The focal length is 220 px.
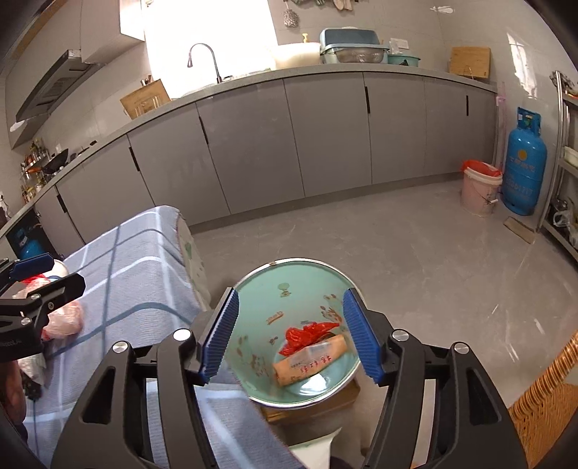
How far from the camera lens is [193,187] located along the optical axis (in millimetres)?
1105

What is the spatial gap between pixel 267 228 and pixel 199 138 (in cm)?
59.3

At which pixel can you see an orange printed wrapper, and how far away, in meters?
(310,362), 0.394 meters

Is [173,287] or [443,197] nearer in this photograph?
[173,287]

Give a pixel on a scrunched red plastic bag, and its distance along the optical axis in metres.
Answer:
(306, 333), 0.433 metres

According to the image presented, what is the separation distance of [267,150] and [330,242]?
21.42 inches

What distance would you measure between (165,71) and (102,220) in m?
1.143

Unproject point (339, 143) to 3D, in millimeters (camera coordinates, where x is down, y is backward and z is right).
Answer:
(-487, -1065, 259)

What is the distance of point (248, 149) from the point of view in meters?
1.034

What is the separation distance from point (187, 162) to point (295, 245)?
69.6cm

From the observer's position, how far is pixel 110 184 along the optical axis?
38.81 inches

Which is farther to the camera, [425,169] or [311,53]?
[425,169]

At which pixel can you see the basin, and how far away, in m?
(259, 288), 0.363 m

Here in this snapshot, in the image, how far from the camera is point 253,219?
4.218 ft

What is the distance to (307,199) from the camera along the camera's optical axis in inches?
48.89

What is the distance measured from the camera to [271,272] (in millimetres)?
357

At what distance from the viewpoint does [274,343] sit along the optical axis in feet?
1.438

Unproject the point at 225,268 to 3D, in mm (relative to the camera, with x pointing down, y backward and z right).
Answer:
(146, -1010, -300)

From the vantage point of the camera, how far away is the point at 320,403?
35.0cm

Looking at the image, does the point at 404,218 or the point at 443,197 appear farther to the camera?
the point at 443,197
